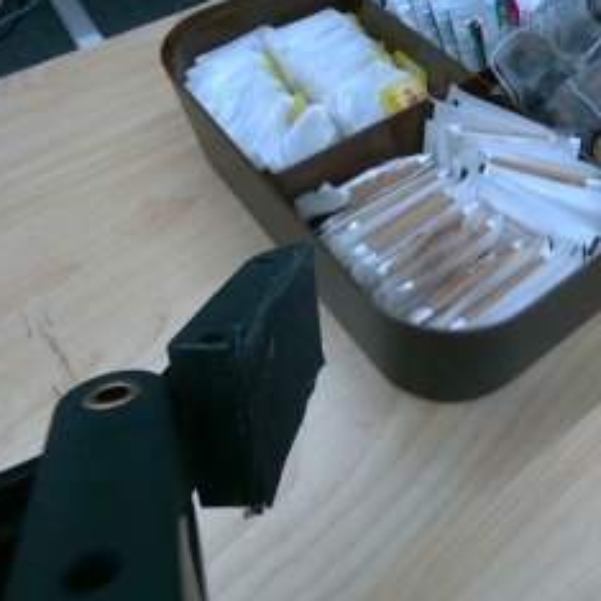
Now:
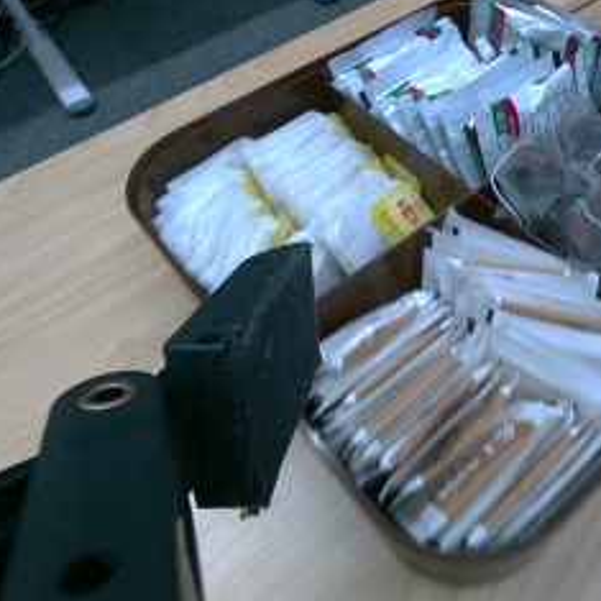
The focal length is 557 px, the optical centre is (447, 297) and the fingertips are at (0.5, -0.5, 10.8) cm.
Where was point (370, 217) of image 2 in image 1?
[379, 100]
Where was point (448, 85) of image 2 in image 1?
out of view
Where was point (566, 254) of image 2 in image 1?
[552, 123]
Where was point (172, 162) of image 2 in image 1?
[201, 40]
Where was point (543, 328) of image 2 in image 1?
[528, 179]
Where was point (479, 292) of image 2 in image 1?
[473, 150]
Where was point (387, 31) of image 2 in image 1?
out of view
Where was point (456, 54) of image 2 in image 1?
out of view
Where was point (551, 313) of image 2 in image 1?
[535, 168]
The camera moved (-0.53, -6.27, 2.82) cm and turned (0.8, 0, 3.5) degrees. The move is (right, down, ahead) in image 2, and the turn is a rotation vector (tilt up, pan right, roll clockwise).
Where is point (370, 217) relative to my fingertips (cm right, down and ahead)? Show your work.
Same point in image 1: (379, 100)
Lens distortion: small
Without the rotation = (379, 100) rotated by (-0.8, 0, -3.5) degrees = (368, 113)
Shift in y = 113 - 217 = -104 px
Pixels from centre = 113 - 297 = -184 px
Depth = (focal length * move down - pixels from centre * move ahead) / shift = (557 * (-6.27) - (-184) * 2.82) / (-104) = (-3492.39 - (-518.88)) / (-104) = -2973.51 / (-104) = 28.6 cm
Right of the camera = (x - centre x) * depth / focal length = (370 - 447) * 28.6 / 557 = -4.0 cm
Down from the camera = (y - centre y) * depth / focal length = (217 - 297) * 28.6 / 557 = -4.1 cm
From the fingertips = (right, down, depth) - fingertips = (-4.0, -4.1, 28.6) - (0.5, -0.5, 10.8) = (-4.5, -3.6, 17.8) cm
Between the fingers? no
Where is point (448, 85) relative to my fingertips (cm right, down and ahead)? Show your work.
Same point in image 1: out of view, so can't triangulate
Depth ≈ 29.6 cm
Right of the camera = (x - centre x) * depth / focal length = (448 - 447) * 29.6 / 557 = 0.1 cm
Down from the camera = (y - centre y) * depth / focal length = (85 - 297) * 29.6 / 557 = -11.3 cm
From the fingertips = (right, down, depth) - fingertips = (0.1, -11.3, 29.6) - (0.5, -0.5, 10.8) = (-0.4, -10.8, 18.8) cm
Between the fingers? no
